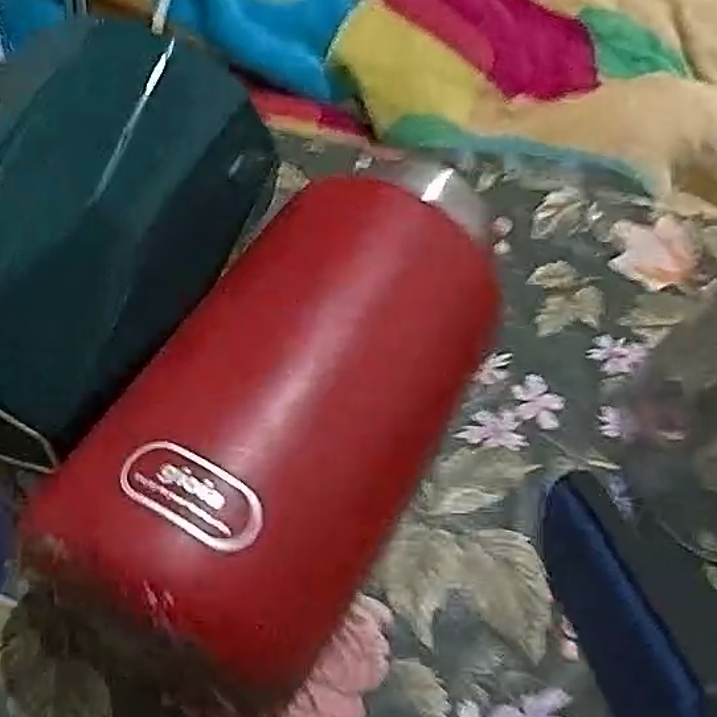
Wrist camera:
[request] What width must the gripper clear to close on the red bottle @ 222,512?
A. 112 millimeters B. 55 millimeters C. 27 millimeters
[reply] B
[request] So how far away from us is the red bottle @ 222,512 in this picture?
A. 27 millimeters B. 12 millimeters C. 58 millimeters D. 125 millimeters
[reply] D
